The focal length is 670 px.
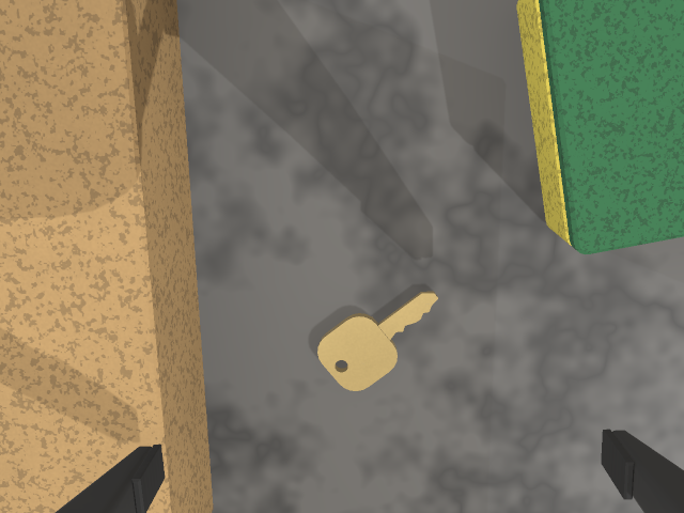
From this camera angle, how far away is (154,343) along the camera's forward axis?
0.16 m

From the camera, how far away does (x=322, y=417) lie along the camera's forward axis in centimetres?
20.9

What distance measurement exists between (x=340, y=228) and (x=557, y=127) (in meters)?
0.07

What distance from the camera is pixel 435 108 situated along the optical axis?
0.605ft

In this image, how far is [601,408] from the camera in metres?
0.20

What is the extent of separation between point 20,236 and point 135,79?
1.78 inches

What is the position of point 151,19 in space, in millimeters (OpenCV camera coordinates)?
(-45, -56, 160)

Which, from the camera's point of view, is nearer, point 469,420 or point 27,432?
point 27,432

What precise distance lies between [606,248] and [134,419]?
123mm

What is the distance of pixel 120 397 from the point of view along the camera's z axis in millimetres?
166

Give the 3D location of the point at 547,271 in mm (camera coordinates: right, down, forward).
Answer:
(61, 5, 194)

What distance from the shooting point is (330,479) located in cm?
21.5

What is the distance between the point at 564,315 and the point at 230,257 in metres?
0.10

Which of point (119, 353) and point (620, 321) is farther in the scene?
point (620, 321)

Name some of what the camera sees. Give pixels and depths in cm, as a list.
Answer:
- key (369, 343): 19.9 cm
- sponge (675, 114): 15.1 cm

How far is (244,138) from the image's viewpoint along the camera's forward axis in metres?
0.19

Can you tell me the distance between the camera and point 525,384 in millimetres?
203

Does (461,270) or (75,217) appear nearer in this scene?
(75,217)
